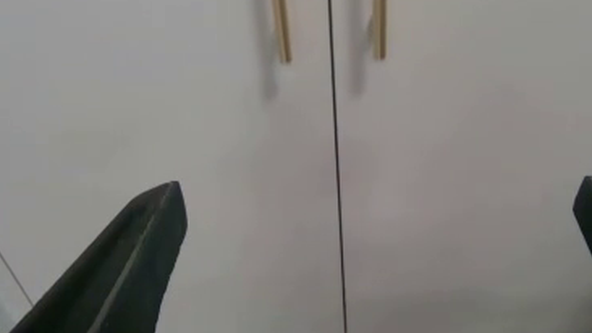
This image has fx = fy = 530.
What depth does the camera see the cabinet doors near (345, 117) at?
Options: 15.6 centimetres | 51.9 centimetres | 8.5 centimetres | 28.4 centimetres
51.9 centimetres
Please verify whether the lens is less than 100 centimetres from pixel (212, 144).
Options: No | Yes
Yes
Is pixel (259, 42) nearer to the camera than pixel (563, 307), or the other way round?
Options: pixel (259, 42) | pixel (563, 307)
pixel (259, 42)
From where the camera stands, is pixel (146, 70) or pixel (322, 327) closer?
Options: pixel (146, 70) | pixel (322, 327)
pixel (146, 70)
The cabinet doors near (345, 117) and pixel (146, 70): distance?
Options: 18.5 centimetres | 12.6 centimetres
18.5 centimetres
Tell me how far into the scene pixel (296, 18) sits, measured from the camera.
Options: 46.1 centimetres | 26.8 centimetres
46.1 centimetres
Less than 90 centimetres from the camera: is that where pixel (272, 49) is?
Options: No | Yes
Yes
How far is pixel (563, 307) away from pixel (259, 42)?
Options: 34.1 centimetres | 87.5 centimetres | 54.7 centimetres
54.7 centimetres
